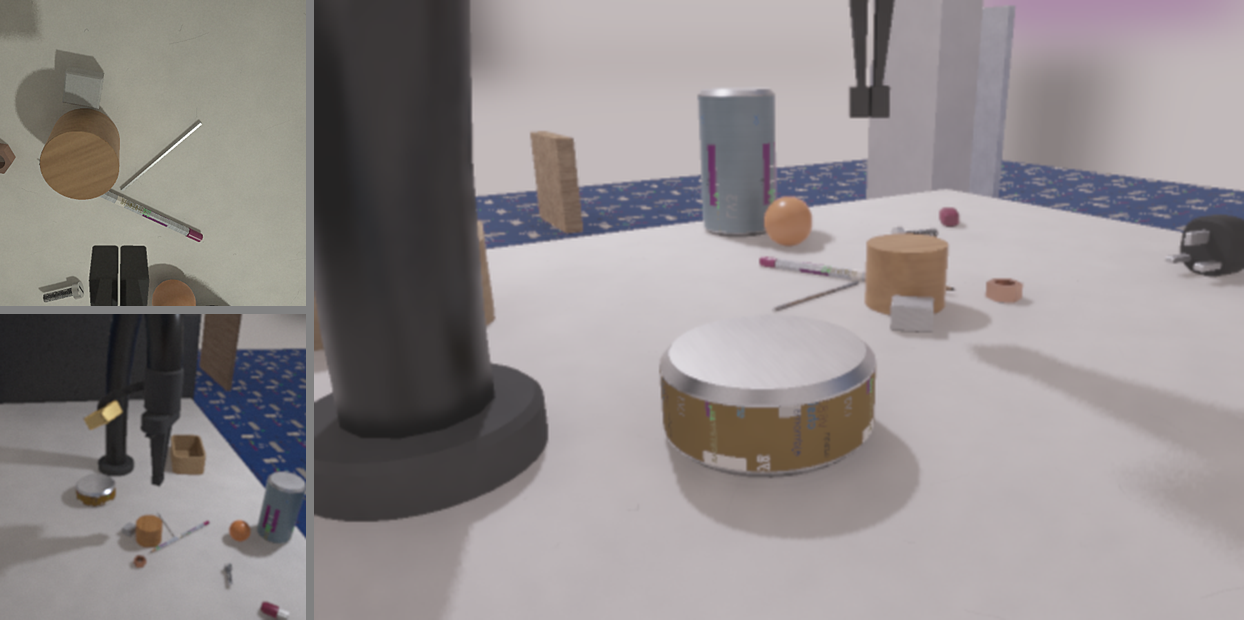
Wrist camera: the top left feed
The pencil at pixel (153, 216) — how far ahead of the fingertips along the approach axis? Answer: About 10.4 cm along the axis.
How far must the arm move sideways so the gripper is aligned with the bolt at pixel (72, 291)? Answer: 4.4 cm left, approximately.
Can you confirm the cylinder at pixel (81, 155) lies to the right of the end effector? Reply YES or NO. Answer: NO.
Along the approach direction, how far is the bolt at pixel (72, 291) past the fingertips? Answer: About 9.8 cm, forward only.
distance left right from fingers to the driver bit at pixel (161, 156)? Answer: Should be 3.0 cm right.
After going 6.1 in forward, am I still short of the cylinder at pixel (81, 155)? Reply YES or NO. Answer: NO.
